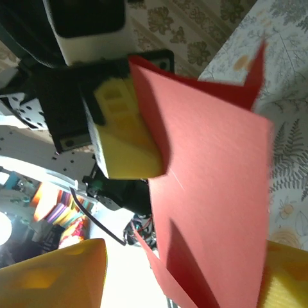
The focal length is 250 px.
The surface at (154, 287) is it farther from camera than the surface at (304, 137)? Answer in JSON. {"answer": true}
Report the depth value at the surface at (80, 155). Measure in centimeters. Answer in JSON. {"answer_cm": 45.3}
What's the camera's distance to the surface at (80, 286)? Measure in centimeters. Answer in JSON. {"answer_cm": 6.8}
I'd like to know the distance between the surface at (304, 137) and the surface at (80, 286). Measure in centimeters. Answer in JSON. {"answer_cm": 30.8}
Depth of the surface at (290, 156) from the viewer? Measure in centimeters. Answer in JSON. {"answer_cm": 29.7}
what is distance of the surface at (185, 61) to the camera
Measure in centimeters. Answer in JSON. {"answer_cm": 70.4}
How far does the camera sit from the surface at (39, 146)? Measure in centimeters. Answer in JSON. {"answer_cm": 44.2}
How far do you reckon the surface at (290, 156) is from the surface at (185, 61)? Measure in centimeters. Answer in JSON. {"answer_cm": 49.2}
